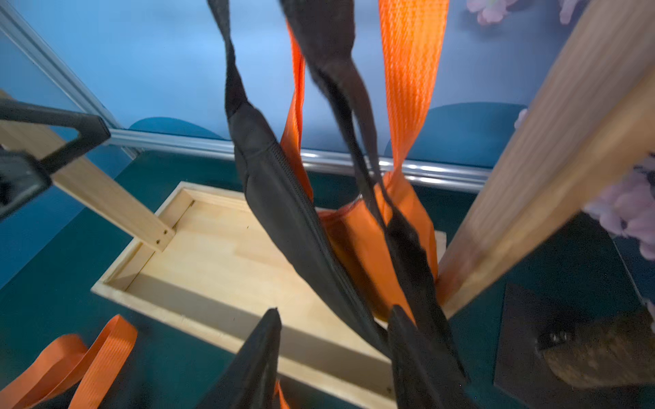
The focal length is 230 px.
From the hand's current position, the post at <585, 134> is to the right.
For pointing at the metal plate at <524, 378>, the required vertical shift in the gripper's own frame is down.
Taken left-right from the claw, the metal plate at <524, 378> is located 25.6 centimetres right.
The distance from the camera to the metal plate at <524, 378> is 30.4 centimetres.
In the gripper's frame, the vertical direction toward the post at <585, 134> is up.
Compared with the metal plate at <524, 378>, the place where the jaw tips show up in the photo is higher.
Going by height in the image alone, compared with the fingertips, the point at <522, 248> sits higher.
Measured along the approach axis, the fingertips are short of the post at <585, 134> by 2.0 centimetres.
